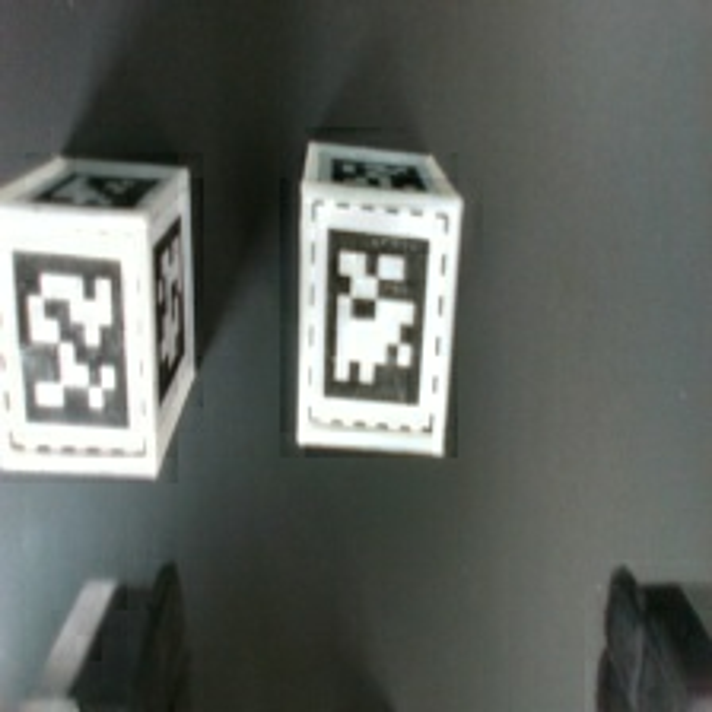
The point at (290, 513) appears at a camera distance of 5.6 inches.
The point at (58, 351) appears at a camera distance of 3.8 inches.
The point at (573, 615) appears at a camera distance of 6.1 inches.
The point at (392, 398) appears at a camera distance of 4.1 inches.
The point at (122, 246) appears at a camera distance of 3.7 inches.
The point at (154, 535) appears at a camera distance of 5.5 inches.
